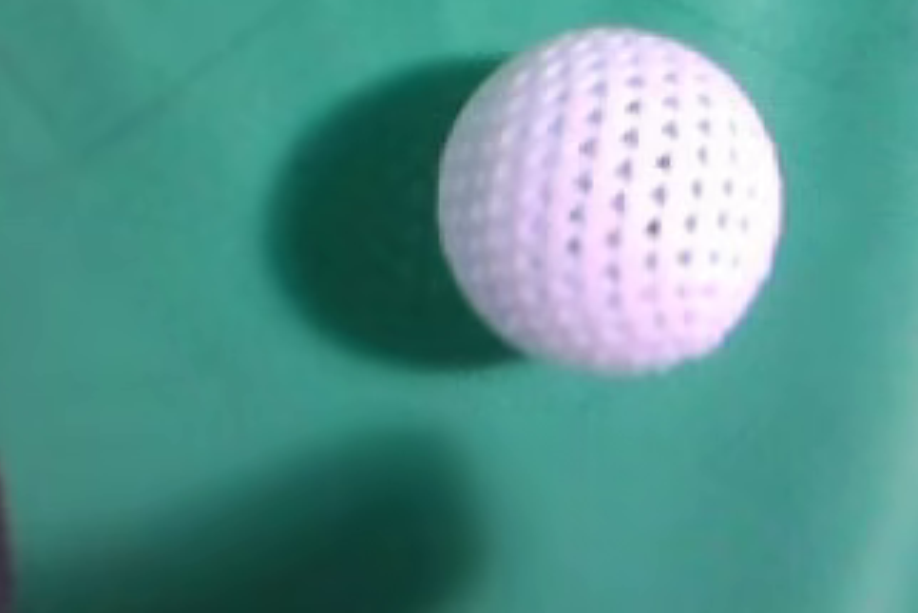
Q: will need to grip the ball, how wide is it
I need it in mm.
A: 38
Q: Estimate how far from the lens the ball is. I need it in mm.
A: 145
